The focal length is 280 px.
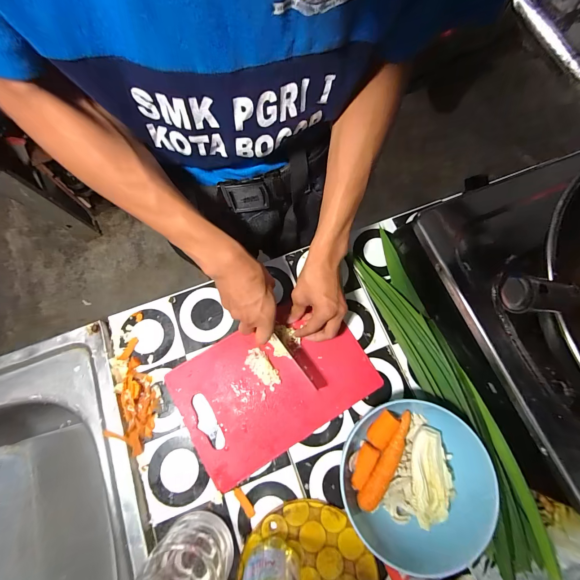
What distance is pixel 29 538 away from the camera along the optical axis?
33.2 centimetres

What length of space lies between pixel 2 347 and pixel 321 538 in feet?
4.625

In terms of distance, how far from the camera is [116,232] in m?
1.354

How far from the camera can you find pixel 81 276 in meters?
1.286

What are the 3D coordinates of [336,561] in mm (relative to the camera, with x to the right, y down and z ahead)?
(57, 339, 354)

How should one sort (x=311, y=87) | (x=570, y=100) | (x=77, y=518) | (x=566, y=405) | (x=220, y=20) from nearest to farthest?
(x=220, y=20) < (x=311, y=87) < (x=566, y=405) < (x=77, y=518) < (x=570, y=100)

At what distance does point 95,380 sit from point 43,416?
0.164 m

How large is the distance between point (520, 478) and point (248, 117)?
0.517 metres

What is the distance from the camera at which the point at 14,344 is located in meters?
1.143

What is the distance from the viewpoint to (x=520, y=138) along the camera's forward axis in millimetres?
1507

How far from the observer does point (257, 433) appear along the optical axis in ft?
1.309

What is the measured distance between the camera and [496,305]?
335 millimetres

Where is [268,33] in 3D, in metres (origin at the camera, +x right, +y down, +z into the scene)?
(-0.016, -0.190, 0.211)

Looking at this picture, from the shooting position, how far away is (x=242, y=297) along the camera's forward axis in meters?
0.352

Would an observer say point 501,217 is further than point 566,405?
Yes

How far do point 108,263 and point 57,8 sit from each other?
1322 millimetres

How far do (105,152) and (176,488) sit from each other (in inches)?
16.18

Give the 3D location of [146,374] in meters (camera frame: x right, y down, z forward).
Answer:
(-0.214, 0.126, 0.424)

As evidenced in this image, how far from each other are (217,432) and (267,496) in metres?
0.106

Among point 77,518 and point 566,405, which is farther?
point 77,518

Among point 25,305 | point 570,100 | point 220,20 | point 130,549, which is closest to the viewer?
point 220,20

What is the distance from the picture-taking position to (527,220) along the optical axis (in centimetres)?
41.5

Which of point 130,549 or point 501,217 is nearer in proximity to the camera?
point 130,549
